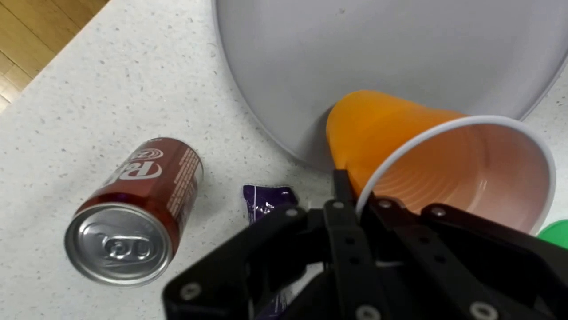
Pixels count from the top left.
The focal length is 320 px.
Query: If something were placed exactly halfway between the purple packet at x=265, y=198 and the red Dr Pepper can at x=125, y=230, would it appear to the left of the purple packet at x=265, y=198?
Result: yes
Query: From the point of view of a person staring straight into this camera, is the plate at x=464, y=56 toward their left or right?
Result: left
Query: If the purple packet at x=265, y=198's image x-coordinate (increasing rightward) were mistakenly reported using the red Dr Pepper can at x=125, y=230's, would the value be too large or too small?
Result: too small
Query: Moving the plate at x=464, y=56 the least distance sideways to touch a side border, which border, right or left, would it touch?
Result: right
